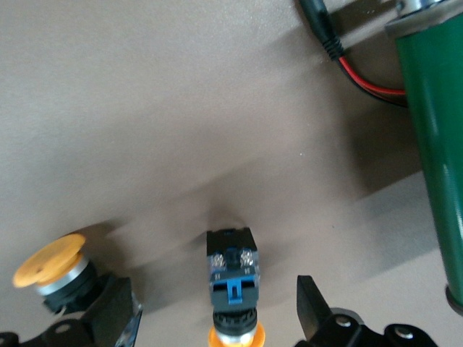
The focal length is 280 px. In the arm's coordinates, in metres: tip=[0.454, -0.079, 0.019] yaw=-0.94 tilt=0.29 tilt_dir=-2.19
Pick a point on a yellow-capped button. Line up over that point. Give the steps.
Yellow-capped button: at (231, 267)
Going straight down, the gripper lands at: (216, 282)
Error right in the picture ≈ 0.010 m
Error up in the picture ≈ 0.010 m
Picture right, in the arm's axes = (cos(yaw), sin(yaw)) = (cos(-0.94), sin(-0.94)) = (0.590, -0.808)
Picture up, in the arm's axes = (-sin(yaw), cos(yaw)) = (0.808, 0.590)
Move = error right × picture right + error up × picture up = 0.010 × (0.590, -0.808) + 0.010 × (0.808, 0.590) = (0.014, -0.002) m
Target = tip + move = (0.454, -0.079) + (0.014, -0.002) = (0.468, -0.081) m
Distance to move = √(0.014² + (-0.002)²) = 0.014 m
Already lined up (within 0.02 m)? 0.014 < 0.02, so yes
